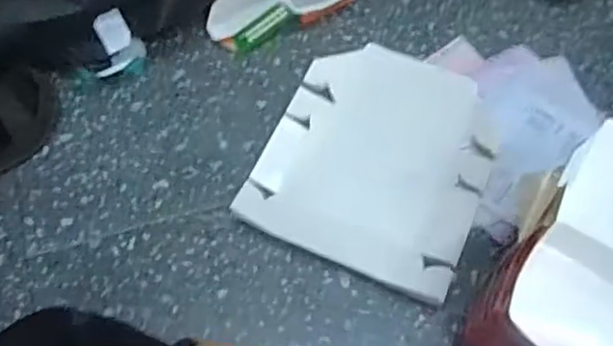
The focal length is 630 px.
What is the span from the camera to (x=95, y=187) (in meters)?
0.870

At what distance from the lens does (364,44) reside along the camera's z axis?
995 millimetres

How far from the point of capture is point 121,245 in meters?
0.829

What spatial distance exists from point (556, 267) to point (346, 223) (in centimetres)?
29.1

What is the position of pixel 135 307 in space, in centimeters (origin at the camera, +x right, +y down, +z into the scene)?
(-21.4, 16.9, 79.2)

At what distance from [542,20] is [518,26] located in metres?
0.044

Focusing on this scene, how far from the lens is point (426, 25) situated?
40.19 inches

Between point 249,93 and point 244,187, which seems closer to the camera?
point 244,187

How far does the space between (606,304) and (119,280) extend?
0.567 metres

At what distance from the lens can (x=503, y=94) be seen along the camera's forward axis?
37.31 inches

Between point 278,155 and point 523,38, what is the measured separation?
1.489 feet

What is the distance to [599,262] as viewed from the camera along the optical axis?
2.081 feet

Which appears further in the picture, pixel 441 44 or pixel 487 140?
pixel 441 44

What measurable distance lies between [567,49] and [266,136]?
0.498 meters

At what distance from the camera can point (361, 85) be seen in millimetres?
945

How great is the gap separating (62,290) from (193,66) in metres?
0.381

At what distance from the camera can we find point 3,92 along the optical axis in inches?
34.75

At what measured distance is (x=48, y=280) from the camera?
2.651ft

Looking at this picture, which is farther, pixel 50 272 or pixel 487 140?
pixel 487 140

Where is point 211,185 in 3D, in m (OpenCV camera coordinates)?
(-0.131, 0.017, 0.876)

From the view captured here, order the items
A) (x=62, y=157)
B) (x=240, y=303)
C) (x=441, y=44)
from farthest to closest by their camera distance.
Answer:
1. (x=441, y=44)
2. (x=62, y=157)
3. (x=240, y=303)

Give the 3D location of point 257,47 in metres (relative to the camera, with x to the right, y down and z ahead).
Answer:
(-0.077, -0.196, 0.993)

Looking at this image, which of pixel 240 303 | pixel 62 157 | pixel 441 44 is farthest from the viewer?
pixel 441 44
